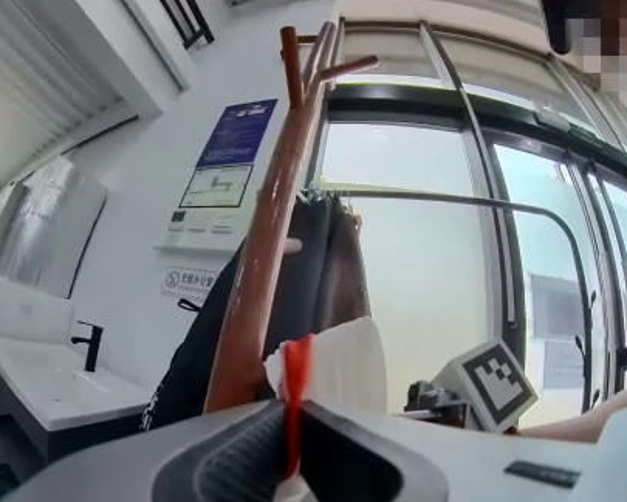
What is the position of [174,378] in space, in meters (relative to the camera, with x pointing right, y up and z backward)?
(-0.226, -0.204, -0.305)

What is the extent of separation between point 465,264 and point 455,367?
105.1 cm

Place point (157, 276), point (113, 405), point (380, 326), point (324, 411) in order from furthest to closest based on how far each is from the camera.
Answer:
point (380, 326), point (157, 276), point (113, 405), point (324, 411)

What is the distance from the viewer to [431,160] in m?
1.302

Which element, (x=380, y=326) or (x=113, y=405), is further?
(x=380, y=326)

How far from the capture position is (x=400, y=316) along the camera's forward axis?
3.091 ft

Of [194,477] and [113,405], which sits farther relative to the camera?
[113,405]

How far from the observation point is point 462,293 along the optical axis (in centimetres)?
94.7

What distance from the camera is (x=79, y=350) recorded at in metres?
0.661

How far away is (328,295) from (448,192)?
3.795 feet

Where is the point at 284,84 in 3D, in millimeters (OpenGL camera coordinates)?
(-144, 921, -1171)

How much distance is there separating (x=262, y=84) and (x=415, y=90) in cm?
97.9

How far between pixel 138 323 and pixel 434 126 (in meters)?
1.959

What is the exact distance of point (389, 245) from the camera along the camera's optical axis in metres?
1.089

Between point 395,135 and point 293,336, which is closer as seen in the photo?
point 293,336

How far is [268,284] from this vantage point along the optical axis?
6.77 inches

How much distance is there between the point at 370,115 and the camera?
4.761 feet

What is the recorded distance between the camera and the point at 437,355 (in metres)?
0.852

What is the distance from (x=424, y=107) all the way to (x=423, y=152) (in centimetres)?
33.3

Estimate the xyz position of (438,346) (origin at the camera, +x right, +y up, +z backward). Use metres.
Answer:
(0.531, -0.381, -0.867)

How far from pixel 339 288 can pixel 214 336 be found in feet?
0.695

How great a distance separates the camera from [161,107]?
52.73 inches

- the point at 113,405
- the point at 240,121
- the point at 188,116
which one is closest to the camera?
the point at 113,405
